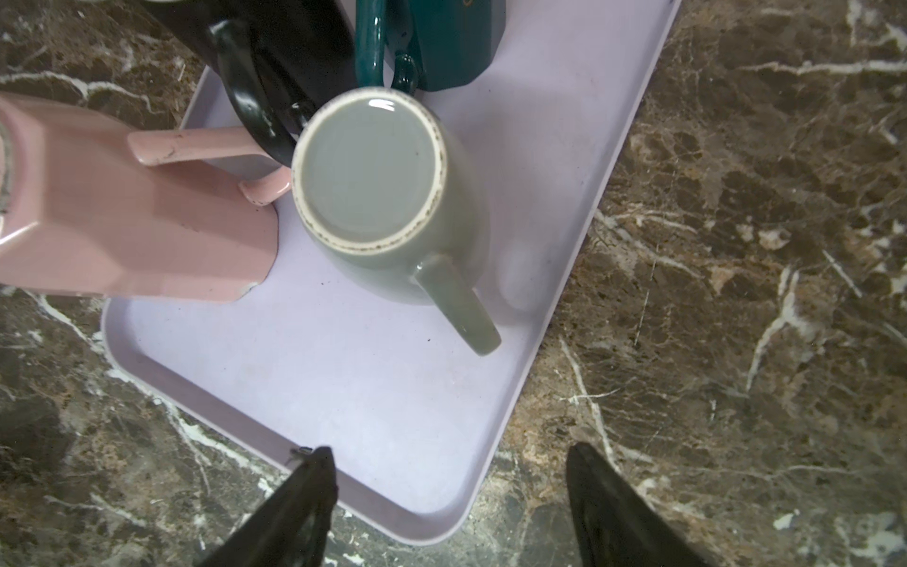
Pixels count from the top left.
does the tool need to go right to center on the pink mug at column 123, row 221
no
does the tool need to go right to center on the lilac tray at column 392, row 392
no
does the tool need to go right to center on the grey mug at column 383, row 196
no
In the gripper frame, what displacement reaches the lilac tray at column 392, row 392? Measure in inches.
left 1.4 in, down 2.4 in, forward 3.4 in
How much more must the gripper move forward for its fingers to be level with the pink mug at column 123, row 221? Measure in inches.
about 2.5 in
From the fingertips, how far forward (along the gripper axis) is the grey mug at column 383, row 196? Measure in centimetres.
about 4.1 cm
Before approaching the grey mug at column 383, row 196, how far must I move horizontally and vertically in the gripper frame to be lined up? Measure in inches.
left 0.8 in, up 2.5 in
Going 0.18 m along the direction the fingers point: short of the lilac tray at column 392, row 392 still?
no
